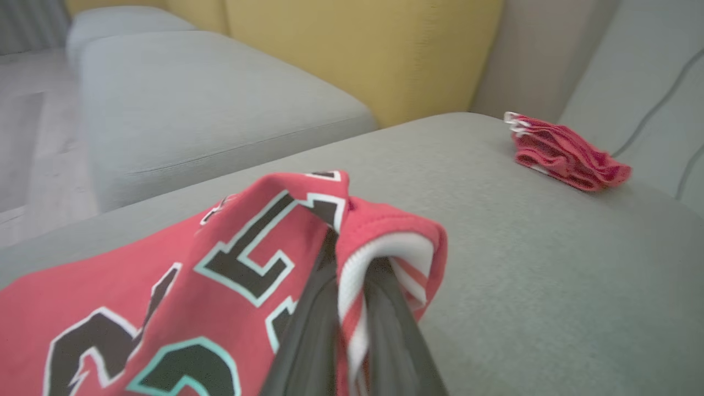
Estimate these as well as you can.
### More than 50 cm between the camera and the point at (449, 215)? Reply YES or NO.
NO.

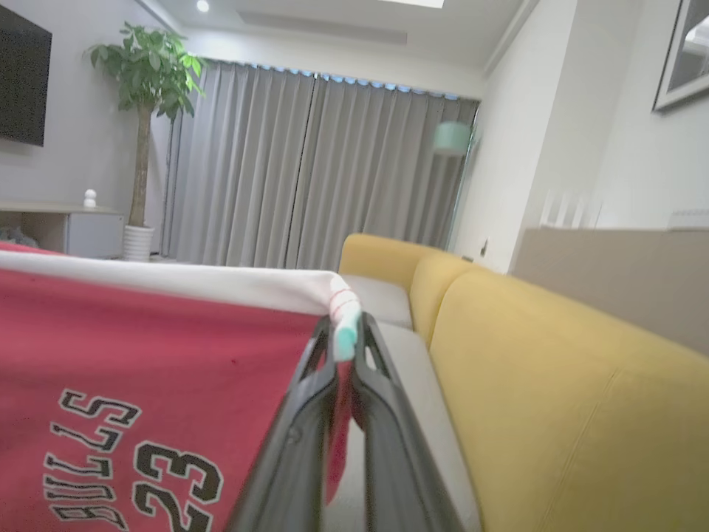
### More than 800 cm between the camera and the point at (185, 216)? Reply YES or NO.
NO.

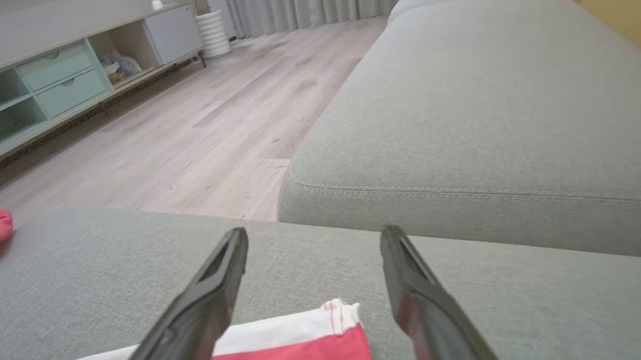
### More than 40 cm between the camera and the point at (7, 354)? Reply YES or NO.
NO.

